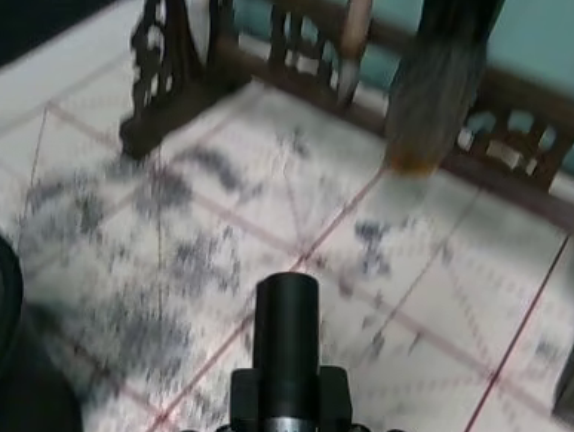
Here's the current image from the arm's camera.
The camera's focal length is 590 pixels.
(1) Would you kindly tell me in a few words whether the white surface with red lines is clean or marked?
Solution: Marked with dark smudges
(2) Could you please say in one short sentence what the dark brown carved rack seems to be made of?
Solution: The carved rack seems to be made of wood.
(3) Distance from camera to the point at (15, 300): does it exceed 3 inches?
Solution: Yes.
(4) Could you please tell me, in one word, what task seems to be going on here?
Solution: Calligraphy
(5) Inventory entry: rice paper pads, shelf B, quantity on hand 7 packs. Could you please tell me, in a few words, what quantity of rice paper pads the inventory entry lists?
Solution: 7 packs
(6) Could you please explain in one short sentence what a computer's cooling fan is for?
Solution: It moves air to carry heat away from the computer's parts.
(7) So how far is the spot located at (288, 319) from the point at (15, 300), in inches?
Solution: Just about 2.9 inches.
